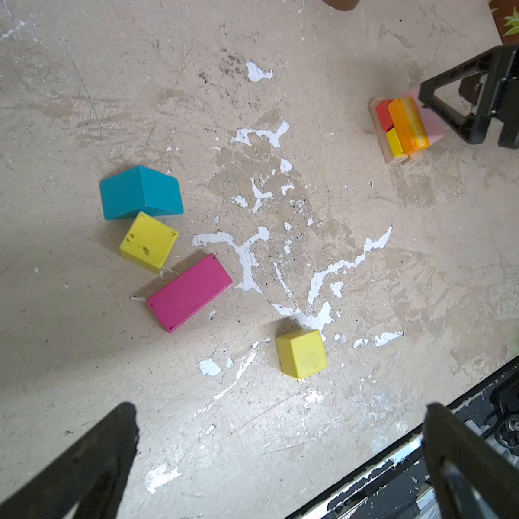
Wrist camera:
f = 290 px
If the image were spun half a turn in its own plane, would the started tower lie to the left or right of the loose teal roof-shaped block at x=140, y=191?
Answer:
left
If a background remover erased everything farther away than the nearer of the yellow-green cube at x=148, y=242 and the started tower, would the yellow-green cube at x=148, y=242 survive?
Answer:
yes
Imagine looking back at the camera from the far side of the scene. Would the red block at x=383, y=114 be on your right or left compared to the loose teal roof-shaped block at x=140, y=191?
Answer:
left
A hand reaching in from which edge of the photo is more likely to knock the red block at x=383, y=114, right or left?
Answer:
right
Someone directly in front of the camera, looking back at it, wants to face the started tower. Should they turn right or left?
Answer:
left
